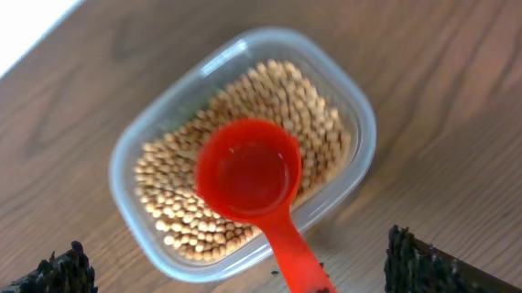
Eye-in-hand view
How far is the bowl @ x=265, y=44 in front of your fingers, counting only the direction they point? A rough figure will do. approximately 0.14 metres
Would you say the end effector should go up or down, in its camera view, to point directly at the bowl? up
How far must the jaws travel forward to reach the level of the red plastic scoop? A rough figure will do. approximately 0.10 metres
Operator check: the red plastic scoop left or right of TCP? right
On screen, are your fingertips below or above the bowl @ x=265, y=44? below
